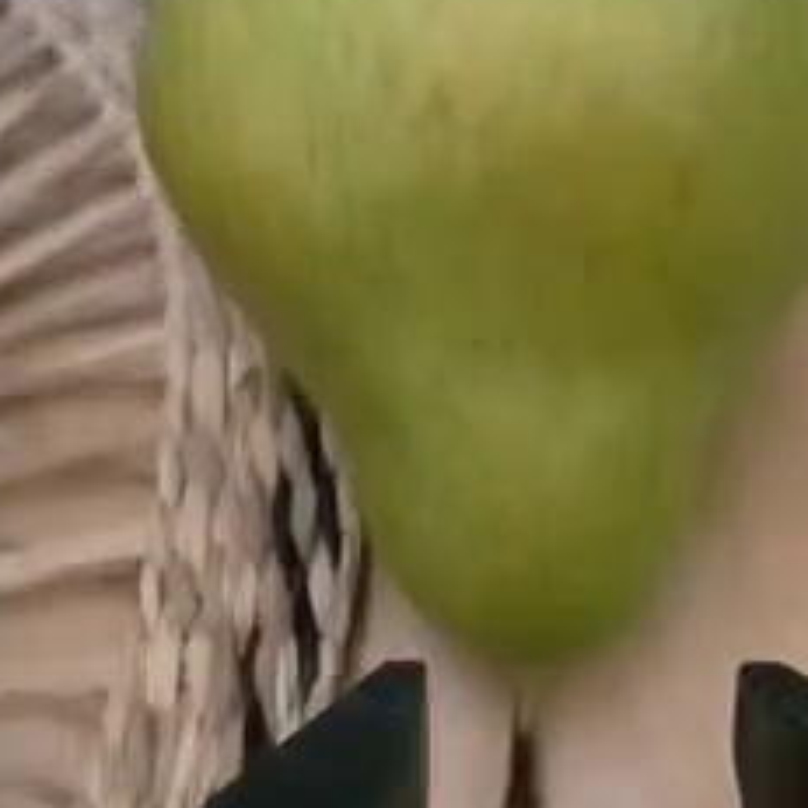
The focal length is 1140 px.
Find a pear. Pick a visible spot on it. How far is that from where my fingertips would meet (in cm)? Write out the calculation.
Where the fingertips would meet: pixel (586, 729), depth ~ 11.0 cm
Pear: pixel (498, 96), depth ~ 10.1 cm
Ahead = object depth - fingertip depth = 10.1 - 11.0 = -0.9 cm
Right of the fingertips ~ -0.9 cm
Down from the fingertips ~ -5.8 cm
Total distance = sqrt(ahead**2 + right**2 + down**2) = sqrt((-0.9)**2 + (-0.9)**2 + (-5.8)**2) = 5.9 cm
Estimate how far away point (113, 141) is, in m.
0.189
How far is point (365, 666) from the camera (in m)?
0.146
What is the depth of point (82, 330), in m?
0.174
